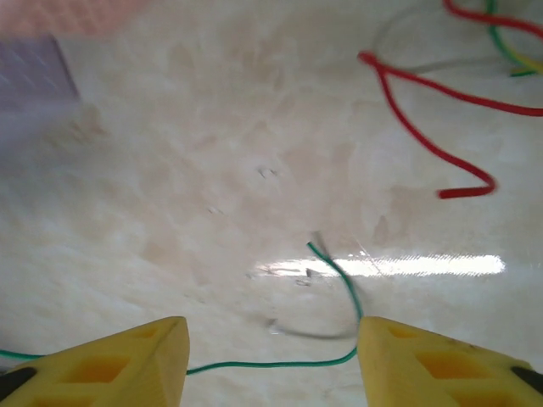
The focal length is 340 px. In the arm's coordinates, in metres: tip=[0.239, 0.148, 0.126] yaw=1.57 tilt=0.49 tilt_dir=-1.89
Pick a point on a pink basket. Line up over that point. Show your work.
Pink basket: pixel (23, 17)
Where the gripper would land: (363, 215)
Gap right in the picture ≈ -0.150 m
Gap up in the picture ≈ 0.103 m
Picture right, in the arm's axes = (cos(yaw), sin(yaw)) = (cos(1.57), sin(1.57)) = (0.001, 1.000)
Picture up, in the arm's axes = (-sin(yaw), cos(yaw)) = (-1.000, 0.001)
Move = gap right × picture right + gap up × picture up = -0.150 × (0.001, 1.000) + 0.103 × (-1.000, 0.001) = (-0.103, -0.150) m
Goal = tip + move = (0.239, 0.148) + (-0.103, -0.150) = (0.136, -0.002) m
Length of the move = √((-0.103)² + (-0.150)²) = 0.182 m
Already lined up (within 0.02 m)? 0.182 ≥ 0.02, so no
